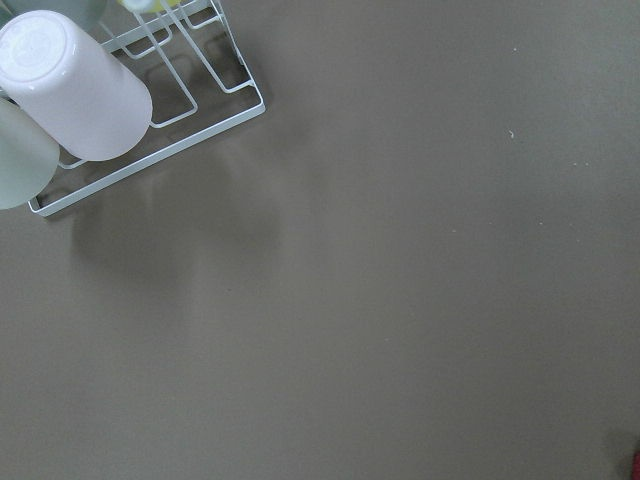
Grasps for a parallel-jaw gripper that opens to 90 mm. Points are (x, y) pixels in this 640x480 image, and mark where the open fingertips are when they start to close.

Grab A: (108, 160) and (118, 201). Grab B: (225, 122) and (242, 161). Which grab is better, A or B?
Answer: A

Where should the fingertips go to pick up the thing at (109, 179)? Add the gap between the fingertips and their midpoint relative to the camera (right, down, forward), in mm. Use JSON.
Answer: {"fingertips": [[149, 149], [157, 173]], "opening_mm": 26, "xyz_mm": [-155, -75, 431]}

